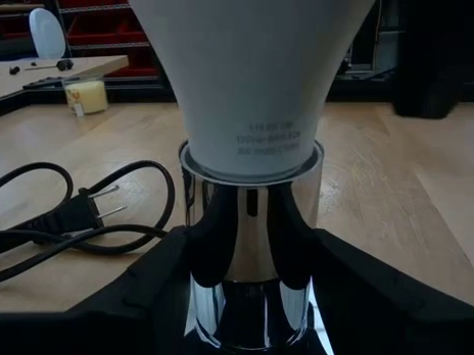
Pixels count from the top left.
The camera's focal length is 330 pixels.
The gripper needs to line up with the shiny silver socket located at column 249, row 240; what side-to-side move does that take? left 0.3 centimeters
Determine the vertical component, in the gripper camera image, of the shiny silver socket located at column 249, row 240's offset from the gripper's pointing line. up 1.3 centimeters
